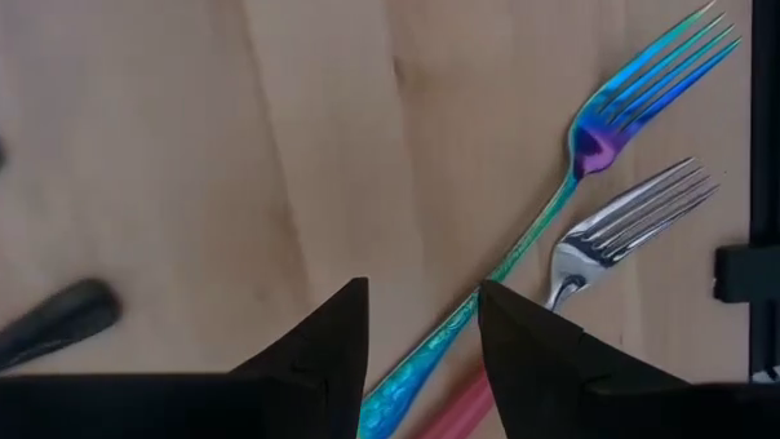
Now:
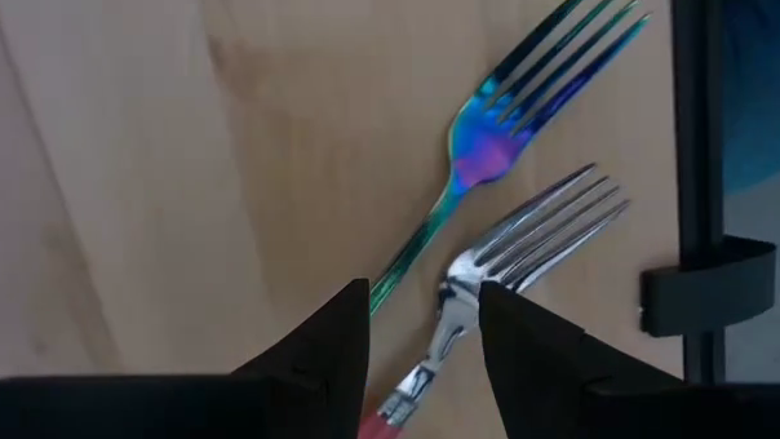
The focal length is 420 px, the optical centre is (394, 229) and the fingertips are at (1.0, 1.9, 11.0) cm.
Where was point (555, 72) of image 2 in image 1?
[655, 86]
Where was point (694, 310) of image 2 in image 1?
[760, 282]
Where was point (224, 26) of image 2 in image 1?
[405, 48]
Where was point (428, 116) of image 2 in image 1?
[551, 119]
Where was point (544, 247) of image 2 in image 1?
[640, 225]
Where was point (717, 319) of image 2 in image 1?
out of view
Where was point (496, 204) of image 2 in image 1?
[601, 190]
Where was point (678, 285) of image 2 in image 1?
[747, 261]
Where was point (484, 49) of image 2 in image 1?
[595, 62]
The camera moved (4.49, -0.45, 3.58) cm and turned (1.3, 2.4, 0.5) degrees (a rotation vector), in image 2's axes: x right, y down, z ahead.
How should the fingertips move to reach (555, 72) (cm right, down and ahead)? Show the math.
Same point in image 1: (655, 86)
Lens distortion: small
With the camera's turn undone = (655, 86) rotated by (-1.3, -2.4, -0.5) degrees = (628, 98)
Shift in x = 628 - 555 = 73 px
Pixels from centre = 628 - 394 = 234 px
Depth = (focal length × move right - pixels from centre × move ahead) / shift = (420 × 4.49 - 234 × 3.58) / 73 = (1885.8 - 837.72) / 73 = 1048.08 / 73 = 14.4 cm
Right of the camera = (x - centre x) × depth / focal length = (555 - 394) × 14.4 / 420 = 5.5 cm
Down from the camera = (y - centre y) × depth / focal length = (72 - 229) × 14.4 / 420 = -5.4 cm
From the fingertips = (right, down, depth) - fingertips = (5.5, -5.4, 14.4) - (1.0, 1.9, 11.0) = (4.5, -7.3, 3.4) cm
Is that point where the fingertips would close? no
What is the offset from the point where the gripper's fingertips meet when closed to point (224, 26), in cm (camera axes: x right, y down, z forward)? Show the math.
Same point in image 1: (405, 48)
Lens distortion: small
With the camera's turn undone = (405, 48) rotated by (-1.3, -2.4, -0.5) degrees = (386, 59)
Shift in x = 386 - 224 = 162 px
Pixels from centre = 386 - 394 = -8 px
Depth = (focal length × move right - pixels from centre × move ahead) / shift = (420 × 4.49 - (-8) × 3.58) / 162 = (1885.8 - (-28.64)) / 162 = 1914.44 / 162 = 11.8 cm
Right of the camera = (x - centre x) × depth / focal length = (224 - 394) × 11.8 / 420 = -4.8 cm
Down from the camera = (y - centre y) × depth / focal length = (26 - 229) × 11.8 / 420 = -5.7 cm
From the fingertips = (right, down, depth) - fingertips = (-4.8, -5.7, 11.8) - (1.0, 1.9, 11.0) = (-5.8, -7.6, 0.8) cm
Is that point where the fingertips would close? no
